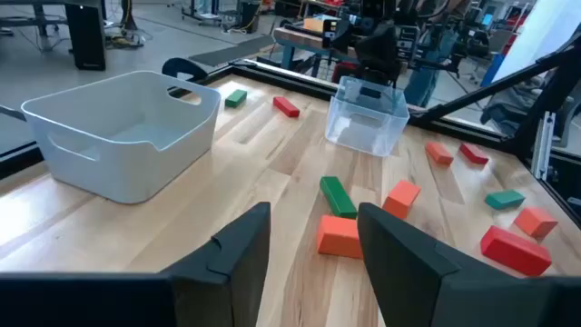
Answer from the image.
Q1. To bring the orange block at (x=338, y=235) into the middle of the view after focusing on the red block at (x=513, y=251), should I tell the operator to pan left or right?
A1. left

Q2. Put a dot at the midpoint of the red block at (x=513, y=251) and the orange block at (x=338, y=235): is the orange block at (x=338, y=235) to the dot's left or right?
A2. left

